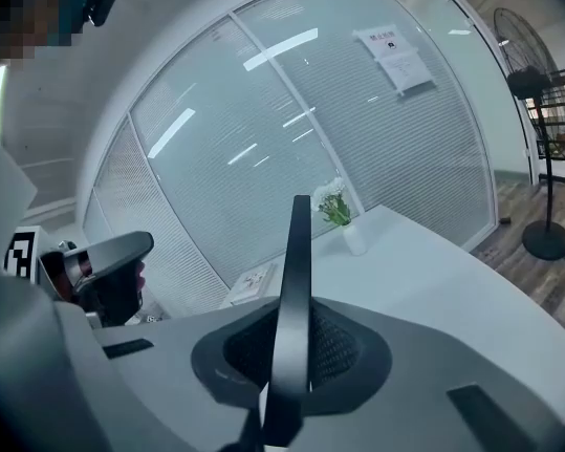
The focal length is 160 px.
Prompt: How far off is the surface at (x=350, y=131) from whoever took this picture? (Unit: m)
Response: That's 0.699 meters.

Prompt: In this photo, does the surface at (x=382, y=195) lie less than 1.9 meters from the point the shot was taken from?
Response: Yes.

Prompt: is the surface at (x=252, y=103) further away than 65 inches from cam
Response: No.

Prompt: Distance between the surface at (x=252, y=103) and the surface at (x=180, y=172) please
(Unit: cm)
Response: Best guess: 63.0 centimeters.

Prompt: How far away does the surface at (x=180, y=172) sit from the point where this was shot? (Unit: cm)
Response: That's 92.8 centimeters.

